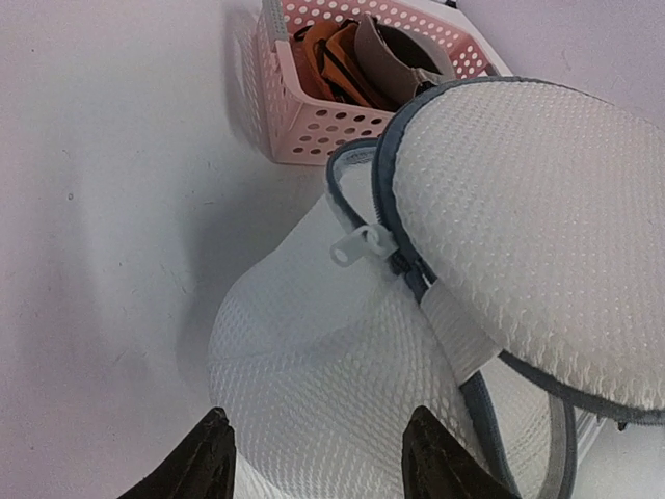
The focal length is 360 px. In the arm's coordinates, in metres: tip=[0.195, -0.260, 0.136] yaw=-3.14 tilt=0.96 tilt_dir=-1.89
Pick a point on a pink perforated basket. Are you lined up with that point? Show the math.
Pink perforated basket: at (308, 125)
Where the gripper would land if lowered vertically: (235, 411)
Offset right in the image ≈ 0.021 m
Offset up in the image ≈ 0.185 m
Image right, in the arm's axes = (cos(yaw), sin(yaw)) = (cos(-3.14), sin(-3.14)) = (-1.000, -0.002)
Image up, in the arm's axes = (-sin(yaw), cos(yaw)) = (0.002, -1.000)
Move = offset right × image right + offset up × image up = 0.021 × (-1.000, -0.002) + 0.185 × (0.002, -1.000) = (-0.021, -0.185) m
Goal = tip + move = (0.195, -0.260) + (-0.021, -0.185) = (0.174, -0.445) m
Length of the move = √((-0.021)² + (-0.185)²) = 0.186 m
Lined up (within 0.02 m)? 0.186 ≥ 0.02, so no
